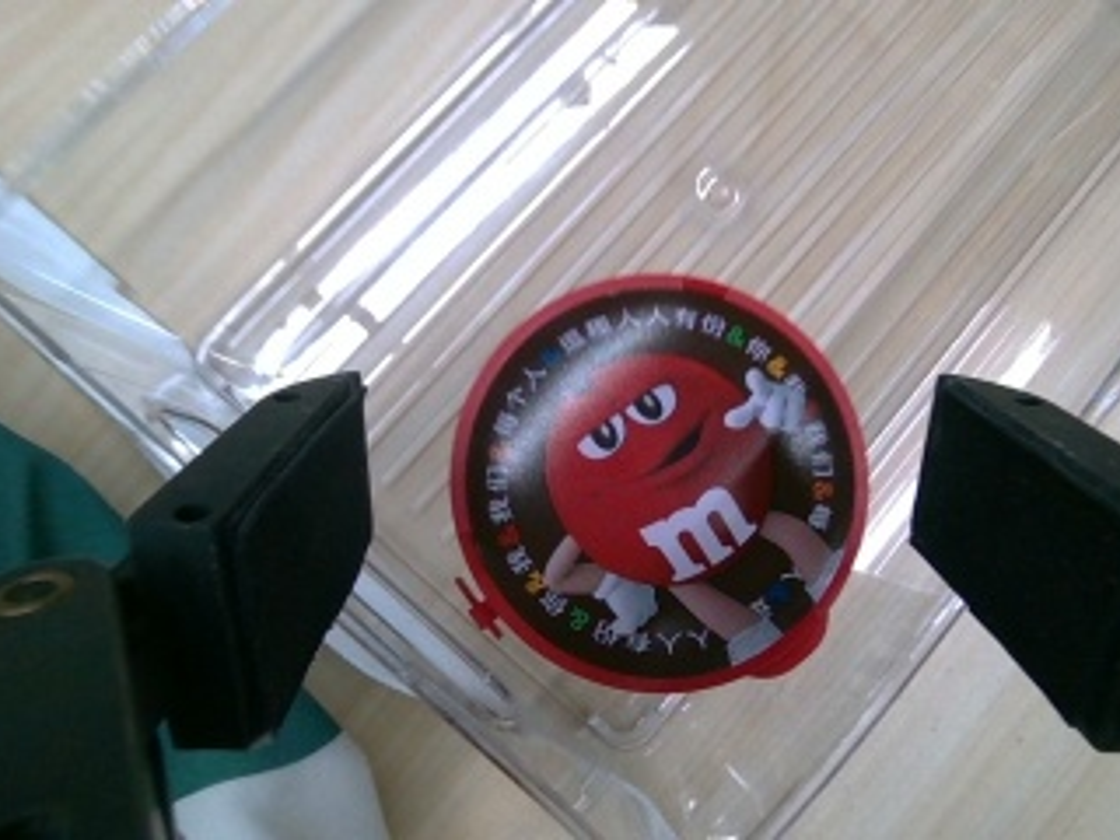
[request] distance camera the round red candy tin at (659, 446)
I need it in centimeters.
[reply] Roughly 11.5 cm from the viewpoint.
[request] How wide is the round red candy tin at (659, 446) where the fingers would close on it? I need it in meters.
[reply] About 0.060 m across.
